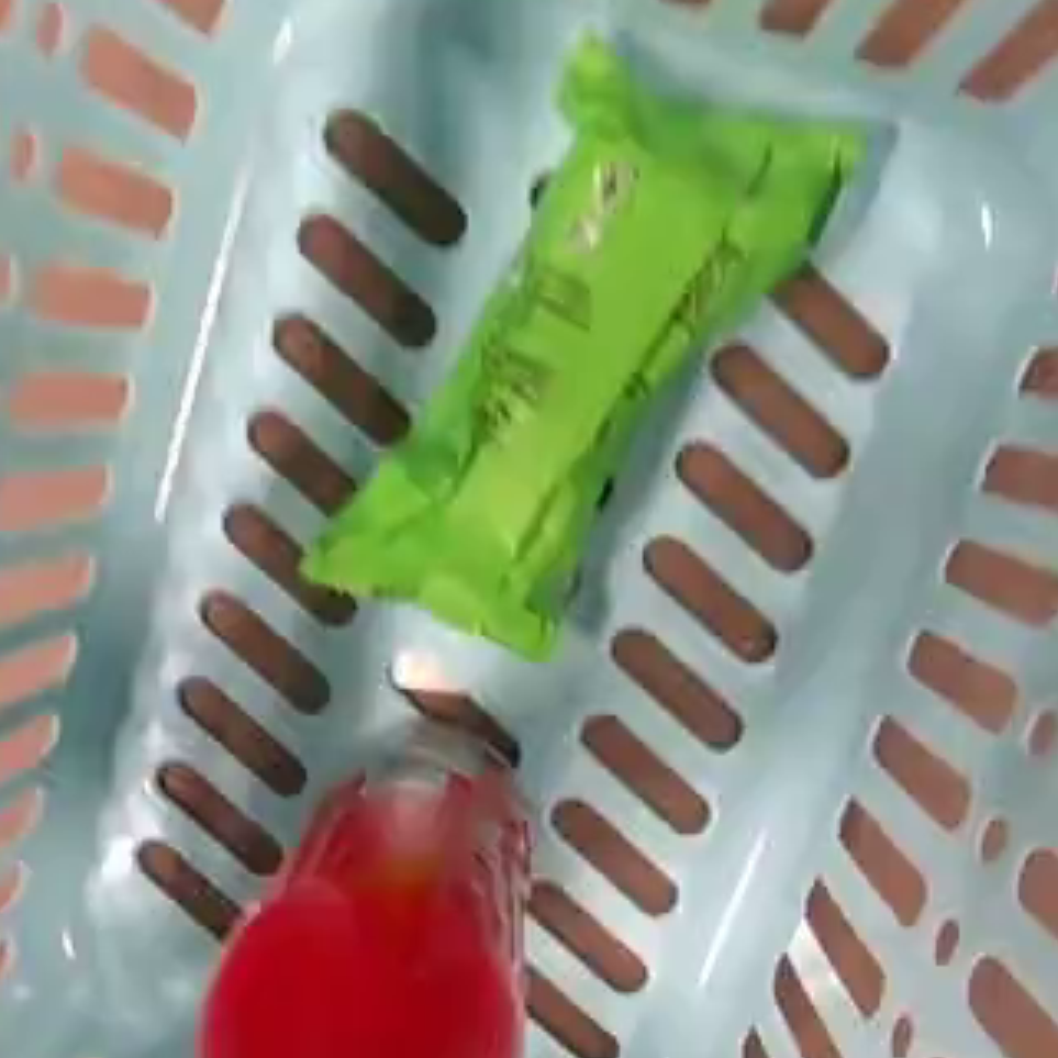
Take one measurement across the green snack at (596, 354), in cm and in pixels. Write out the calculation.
Physical size ≈ 11.3 cm
Edges: (454, 628), (727, 105)
Apparent size = √((727 - 454)² + (628 - 105)²) = 590 px
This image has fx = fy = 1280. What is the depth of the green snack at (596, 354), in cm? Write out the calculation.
Depth = focal length × physical size / apparent size = 1280 × 11.3 / 590 = 24.5 cm
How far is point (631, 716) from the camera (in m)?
0.295
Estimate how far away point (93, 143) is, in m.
0.219
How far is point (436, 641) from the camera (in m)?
0.296
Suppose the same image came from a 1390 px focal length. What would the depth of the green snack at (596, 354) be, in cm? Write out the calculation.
Depth = focal length × physical size / apparent size = 1390 × 11.3 / 590 = 26.6 cm
